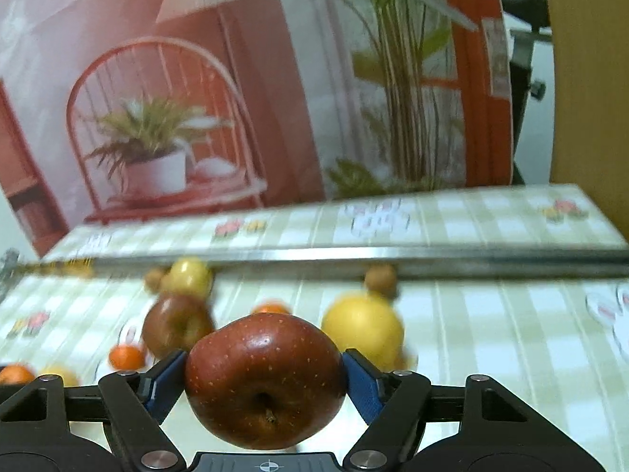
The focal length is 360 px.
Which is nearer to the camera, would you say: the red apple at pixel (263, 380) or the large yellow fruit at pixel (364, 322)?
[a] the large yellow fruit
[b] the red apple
b
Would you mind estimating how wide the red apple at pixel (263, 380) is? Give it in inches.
2 inches
